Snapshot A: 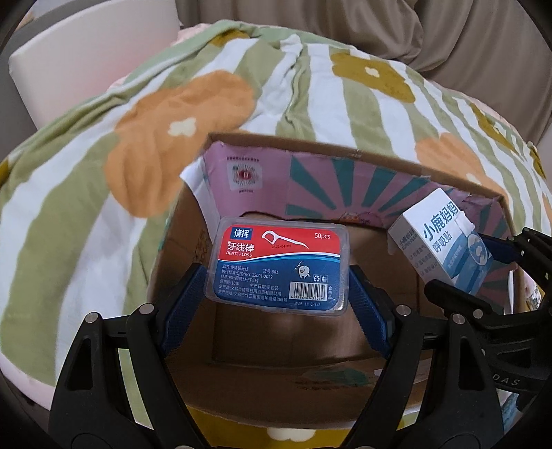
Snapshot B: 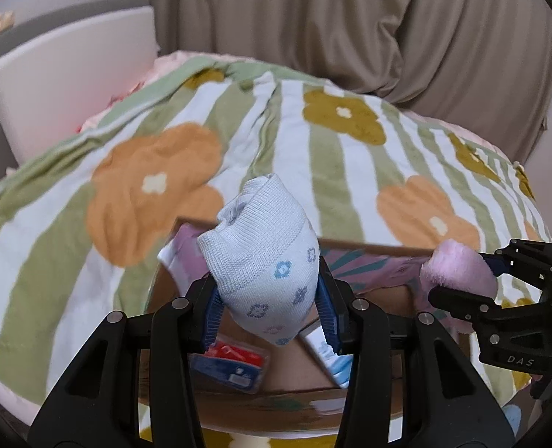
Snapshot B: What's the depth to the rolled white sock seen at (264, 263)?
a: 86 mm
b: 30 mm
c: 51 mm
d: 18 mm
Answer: a
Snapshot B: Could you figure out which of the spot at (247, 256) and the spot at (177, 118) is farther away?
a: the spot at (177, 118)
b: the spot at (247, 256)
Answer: a
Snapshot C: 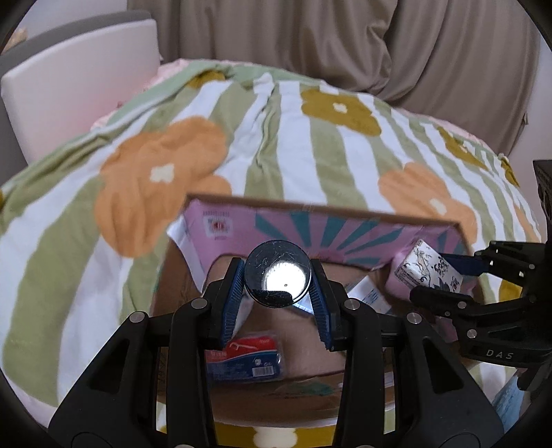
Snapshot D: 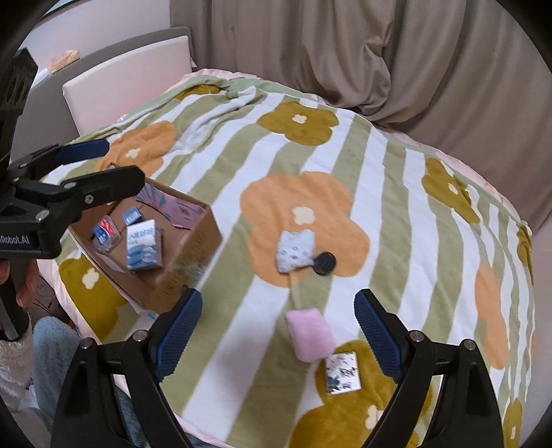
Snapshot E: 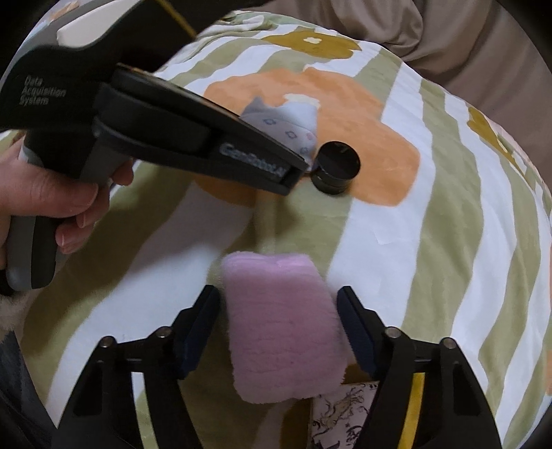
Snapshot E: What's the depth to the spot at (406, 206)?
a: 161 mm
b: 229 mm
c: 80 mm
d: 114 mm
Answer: a
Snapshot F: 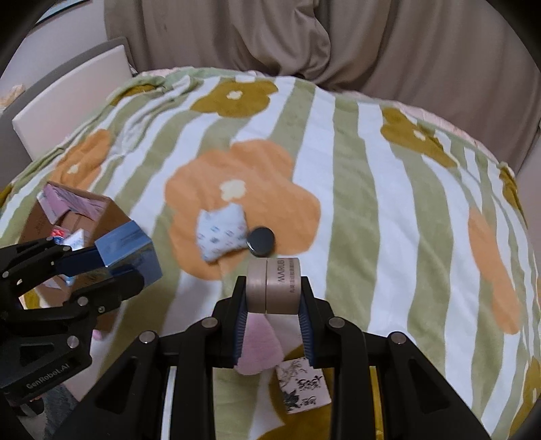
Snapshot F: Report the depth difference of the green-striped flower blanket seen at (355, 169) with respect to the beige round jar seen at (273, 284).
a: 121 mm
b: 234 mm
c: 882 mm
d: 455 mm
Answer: b
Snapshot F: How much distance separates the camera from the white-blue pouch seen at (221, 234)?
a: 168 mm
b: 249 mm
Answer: b
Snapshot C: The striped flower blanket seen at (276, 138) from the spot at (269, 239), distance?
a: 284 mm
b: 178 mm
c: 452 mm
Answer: a
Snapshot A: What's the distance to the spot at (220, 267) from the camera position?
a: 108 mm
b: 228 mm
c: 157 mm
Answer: a
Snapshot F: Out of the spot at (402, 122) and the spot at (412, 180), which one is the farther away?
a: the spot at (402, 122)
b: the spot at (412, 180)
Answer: a
